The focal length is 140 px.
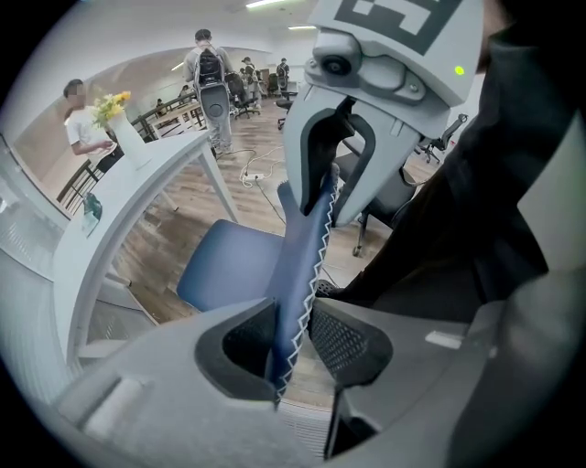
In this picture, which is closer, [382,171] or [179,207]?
[382,171]

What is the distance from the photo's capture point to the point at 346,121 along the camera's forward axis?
93mm

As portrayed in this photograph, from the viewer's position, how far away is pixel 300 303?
8.7 centimetres

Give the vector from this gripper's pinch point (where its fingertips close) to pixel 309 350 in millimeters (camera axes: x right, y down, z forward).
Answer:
(102, 666, 567)

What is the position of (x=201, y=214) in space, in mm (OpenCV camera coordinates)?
(-874, -171, 1202)

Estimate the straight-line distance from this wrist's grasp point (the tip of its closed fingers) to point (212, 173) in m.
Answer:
0.716

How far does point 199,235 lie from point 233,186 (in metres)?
0.656

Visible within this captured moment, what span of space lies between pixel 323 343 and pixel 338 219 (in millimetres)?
92

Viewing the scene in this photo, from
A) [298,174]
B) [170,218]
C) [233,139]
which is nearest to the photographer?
[298,174]

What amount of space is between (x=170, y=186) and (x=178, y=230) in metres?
0.941

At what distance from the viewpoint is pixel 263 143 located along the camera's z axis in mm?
1936

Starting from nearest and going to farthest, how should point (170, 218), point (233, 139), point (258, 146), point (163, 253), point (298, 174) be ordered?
point (298, 174)
point (163, 253)
point (170, 218)
point (258, 146)
point (233, 139)

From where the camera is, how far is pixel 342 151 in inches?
69.30

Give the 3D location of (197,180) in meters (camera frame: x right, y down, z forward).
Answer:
(-1.191, -0.650, 1.485)

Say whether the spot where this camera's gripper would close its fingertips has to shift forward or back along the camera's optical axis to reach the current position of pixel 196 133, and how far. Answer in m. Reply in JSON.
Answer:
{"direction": "forward", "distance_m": 0.336}

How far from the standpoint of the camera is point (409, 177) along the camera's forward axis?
0.726 m

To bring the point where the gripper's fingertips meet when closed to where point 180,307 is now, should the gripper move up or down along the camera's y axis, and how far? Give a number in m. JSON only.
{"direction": "down", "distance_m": 0.506}

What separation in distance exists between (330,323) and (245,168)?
5.987ft

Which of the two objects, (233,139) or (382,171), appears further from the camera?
(233,139)

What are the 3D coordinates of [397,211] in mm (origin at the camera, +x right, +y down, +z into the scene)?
(564, -108, 624)

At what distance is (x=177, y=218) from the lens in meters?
1.184

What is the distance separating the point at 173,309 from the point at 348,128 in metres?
1.332

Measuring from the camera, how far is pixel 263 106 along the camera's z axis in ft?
11.239

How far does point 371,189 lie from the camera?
9.0 centimetres

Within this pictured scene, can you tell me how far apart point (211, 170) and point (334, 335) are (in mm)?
754

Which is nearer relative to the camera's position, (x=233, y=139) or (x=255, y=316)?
(x=255, y=316)

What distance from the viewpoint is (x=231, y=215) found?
2.948ft
